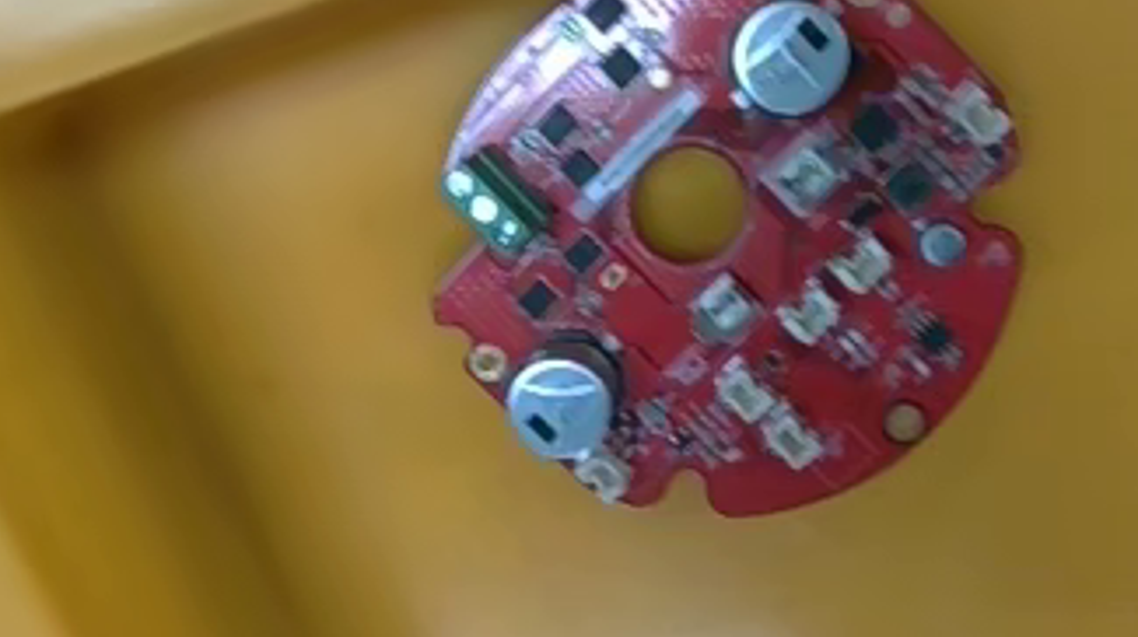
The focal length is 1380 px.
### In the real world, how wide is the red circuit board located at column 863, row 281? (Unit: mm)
91 mm

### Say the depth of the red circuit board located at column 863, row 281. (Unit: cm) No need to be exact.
21 cm

